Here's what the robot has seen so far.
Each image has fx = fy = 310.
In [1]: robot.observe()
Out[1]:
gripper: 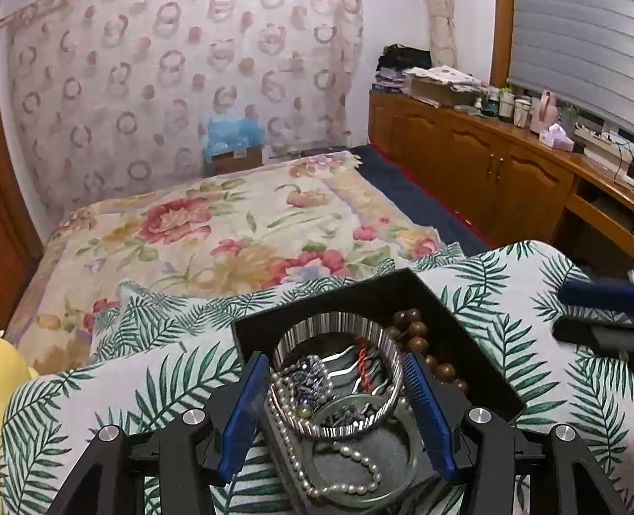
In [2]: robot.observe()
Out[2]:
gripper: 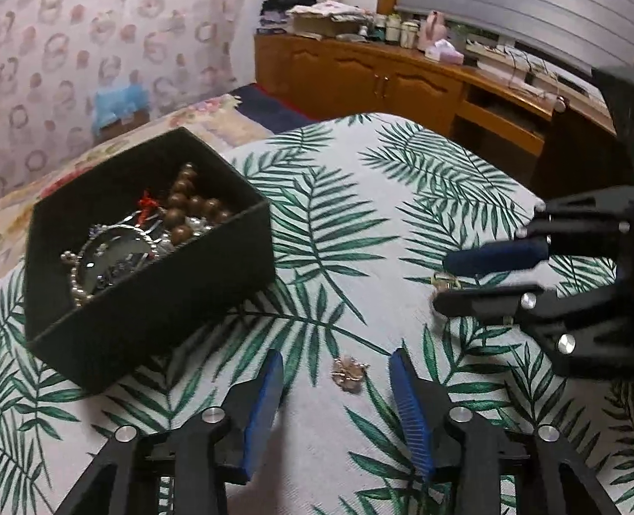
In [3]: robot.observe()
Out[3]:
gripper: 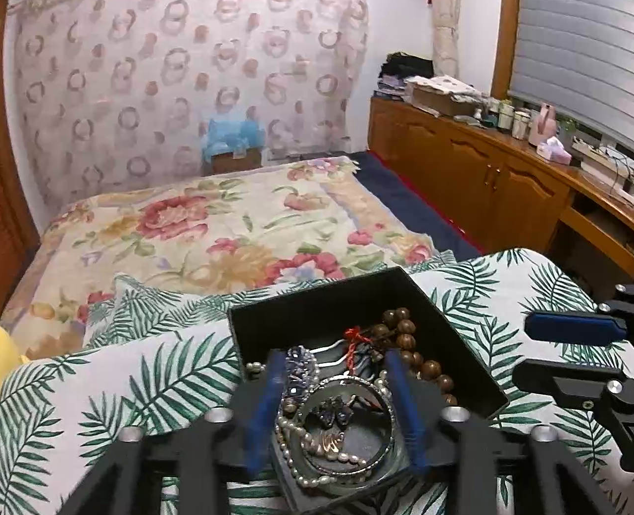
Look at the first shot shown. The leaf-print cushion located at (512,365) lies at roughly 0.197 metres from the camera.
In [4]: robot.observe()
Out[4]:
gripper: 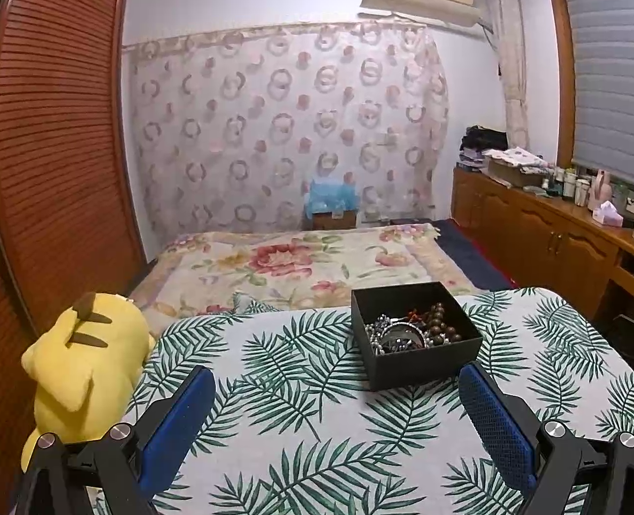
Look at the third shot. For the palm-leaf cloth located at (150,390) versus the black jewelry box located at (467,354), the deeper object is the palm-leaf cloth.
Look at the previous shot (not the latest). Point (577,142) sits 1.046 metres from the camera.
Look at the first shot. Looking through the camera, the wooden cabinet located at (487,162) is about 1.237 metres away.
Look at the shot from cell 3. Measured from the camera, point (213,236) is 0.860 metres away.
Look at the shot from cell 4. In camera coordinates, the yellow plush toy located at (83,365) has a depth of 0.428 metres.
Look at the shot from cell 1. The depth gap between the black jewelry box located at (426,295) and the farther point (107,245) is 0.657 metres.
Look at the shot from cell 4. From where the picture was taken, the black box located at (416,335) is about 0.349 metres away.
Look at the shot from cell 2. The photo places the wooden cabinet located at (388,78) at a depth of 1.192 metres.
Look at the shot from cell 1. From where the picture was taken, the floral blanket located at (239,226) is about 0.907 metres away.
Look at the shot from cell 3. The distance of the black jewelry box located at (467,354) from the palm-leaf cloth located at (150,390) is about 0.222 metres.
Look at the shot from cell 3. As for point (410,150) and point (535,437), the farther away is point (410,150).
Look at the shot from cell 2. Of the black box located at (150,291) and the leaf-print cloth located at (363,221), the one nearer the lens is the black box.
